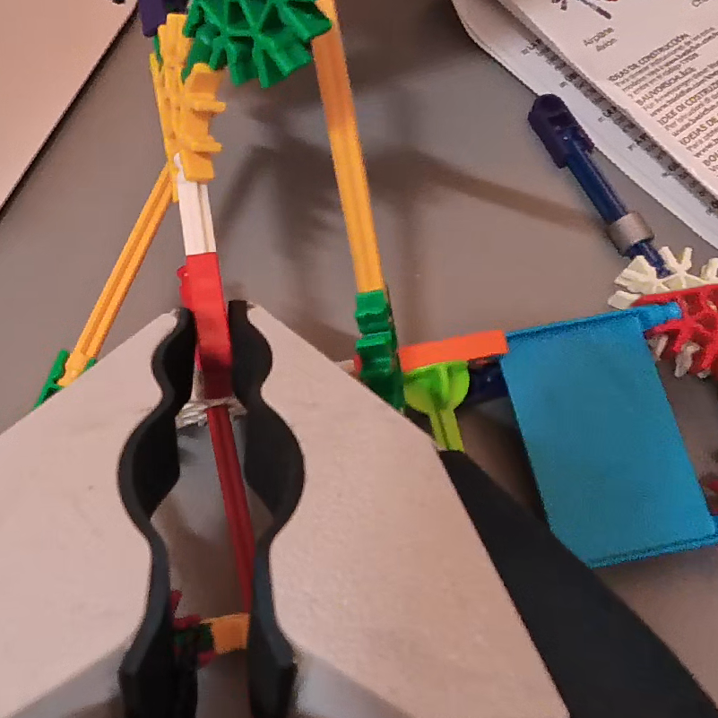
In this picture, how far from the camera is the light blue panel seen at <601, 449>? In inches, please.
7.3 in
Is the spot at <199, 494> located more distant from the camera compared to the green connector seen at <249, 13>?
yes
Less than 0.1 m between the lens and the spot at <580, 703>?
yes
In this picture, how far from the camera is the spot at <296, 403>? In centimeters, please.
10.4 cm
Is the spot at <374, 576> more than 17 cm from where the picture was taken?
no
